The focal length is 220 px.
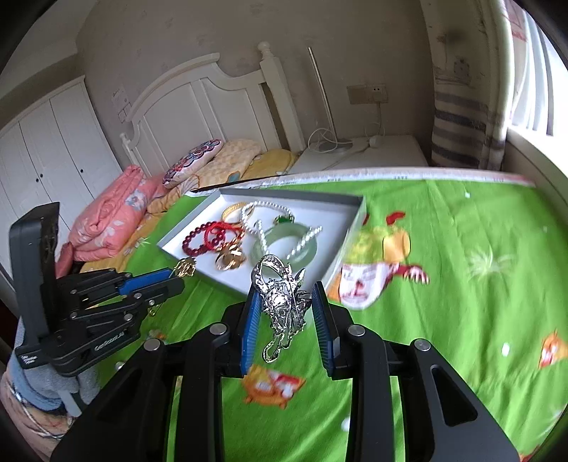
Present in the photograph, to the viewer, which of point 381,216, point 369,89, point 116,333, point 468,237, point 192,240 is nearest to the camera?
point 116,333

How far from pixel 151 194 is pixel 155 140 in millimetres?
531

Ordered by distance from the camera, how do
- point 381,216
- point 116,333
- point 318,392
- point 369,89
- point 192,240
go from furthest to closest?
1. point 369,89
2. point 192,240
3. point 381,216
4. point 318,392
5. point 116,333

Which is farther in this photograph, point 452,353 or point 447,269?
point 447,269

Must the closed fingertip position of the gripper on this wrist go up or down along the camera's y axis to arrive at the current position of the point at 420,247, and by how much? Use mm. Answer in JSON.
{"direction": "up", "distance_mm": 22}

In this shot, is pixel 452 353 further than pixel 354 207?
No

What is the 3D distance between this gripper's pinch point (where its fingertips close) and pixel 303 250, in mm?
111

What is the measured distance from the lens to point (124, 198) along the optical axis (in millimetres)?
941

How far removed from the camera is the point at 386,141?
2.602 feet

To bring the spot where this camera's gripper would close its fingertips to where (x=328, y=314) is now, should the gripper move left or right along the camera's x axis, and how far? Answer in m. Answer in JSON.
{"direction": "right", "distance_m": 0.018}

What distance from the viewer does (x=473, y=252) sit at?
0.572 ft

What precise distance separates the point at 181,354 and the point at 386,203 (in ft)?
0.968

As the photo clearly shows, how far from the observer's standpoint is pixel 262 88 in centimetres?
87.6

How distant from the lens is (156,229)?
1.476ft

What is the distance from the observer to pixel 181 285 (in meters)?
0.184

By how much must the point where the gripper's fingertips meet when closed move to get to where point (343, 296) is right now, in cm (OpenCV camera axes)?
(5.5, 2.3, 7.1)

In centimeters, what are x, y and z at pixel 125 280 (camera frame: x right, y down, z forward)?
(-15.2, 4.4, 16.3)

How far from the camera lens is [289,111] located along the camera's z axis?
0.906m

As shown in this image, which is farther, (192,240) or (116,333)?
(192,240)

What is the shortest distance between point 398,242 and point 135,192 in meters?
1.283

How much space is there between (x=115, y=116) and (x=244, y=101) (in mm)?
1434

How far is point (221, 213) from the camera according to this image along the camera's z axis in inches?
15.46

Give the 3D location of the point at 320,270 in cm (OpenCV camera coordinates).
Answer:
(3.6, 3.8, 23.0)

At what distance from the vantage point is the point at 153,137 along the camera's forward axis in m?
1.290

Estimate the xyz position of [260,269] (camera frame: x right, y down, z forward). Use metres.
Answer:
(-0.014, 0.019, 0.119)

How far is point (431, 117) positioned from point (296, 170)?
669mm

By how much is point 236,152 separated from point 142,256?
0.755 m
